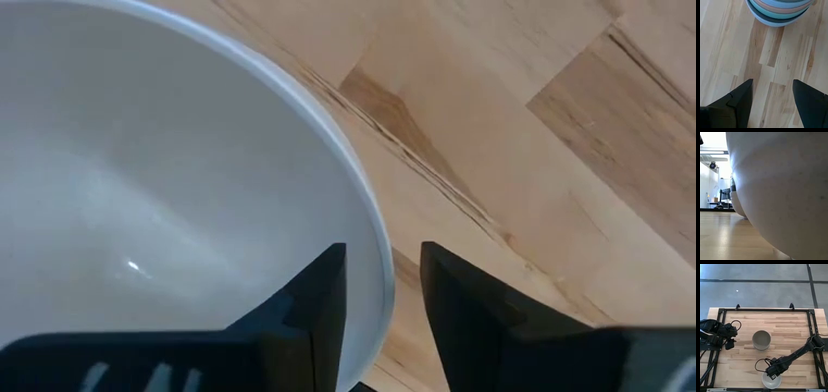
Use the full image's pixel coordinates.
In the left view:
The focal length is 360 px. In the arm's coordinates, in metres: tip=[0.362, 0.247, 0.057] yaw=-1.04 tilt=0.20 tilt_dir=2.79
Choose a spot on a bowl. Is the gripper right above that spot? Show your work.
Bowl: pixel (163, 207)
Spot straight below the gripper: (389, 256)
Error right in the image ≈ -0.099 m
Error up in the image ≈ -0.008 m (measured in the arm's xy plane; from this camera angle, the point appears above the landing spot)
Image right, in the arm's axes = (cos(yaw), sin(yaw)) = (cos(-1.04), sin(-1.04)) = (0.506, -0.862)
Image up, in the arm's axes = (-sin(yaw), cos(yaw)) = (0.862, 0.506)
Move = error right × image right + error up × image up = -0.099 × (0.506, -0.862) + (-0.008) × (0.862, 0.506) = (-0.057, 0.081) m
Target = tip + move = (0.362, 0.247) + (-0.057, 0.081) = (0.305, 0.328) m
Distance to move = √((-0.057)² + 0.081²) = 0.099 m
Lined up (within 0.02 m)? 0.099 ≥ 0.02, so no
